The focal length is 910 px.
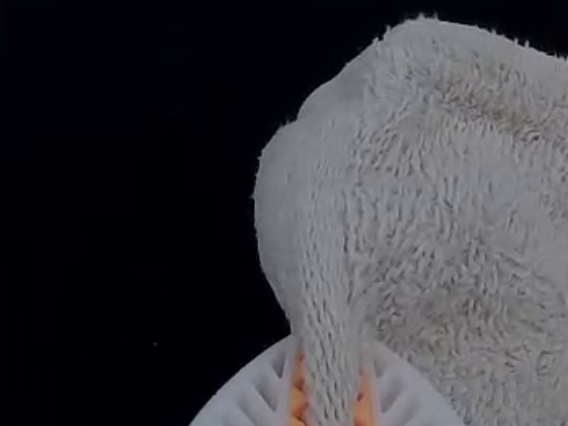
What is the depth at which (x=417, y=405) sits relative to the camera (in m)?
0.116

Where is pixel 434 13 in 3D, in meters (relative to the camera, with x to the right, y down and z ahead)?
(0.044, -0.059, 0.258)

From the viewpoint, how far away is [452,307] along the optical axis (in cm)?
15.1

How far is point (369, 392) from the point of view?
0.120 m

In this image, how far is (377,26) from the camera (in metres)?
0.255

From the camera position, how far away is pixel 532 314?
154 mm

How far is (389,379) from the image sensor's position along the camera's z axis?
0.121 metres

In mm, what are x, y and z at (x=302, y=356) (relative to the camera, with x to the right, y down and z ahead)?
(3, 20, 125)

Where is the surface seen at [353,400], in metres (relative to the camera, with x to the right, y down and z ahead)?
(0.009, 0.026, 0.120)

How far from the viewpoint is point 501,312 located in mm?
154

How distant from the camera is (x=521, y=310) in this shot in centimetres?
15.4

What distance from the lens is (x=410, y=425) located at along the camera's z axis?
0.372ft
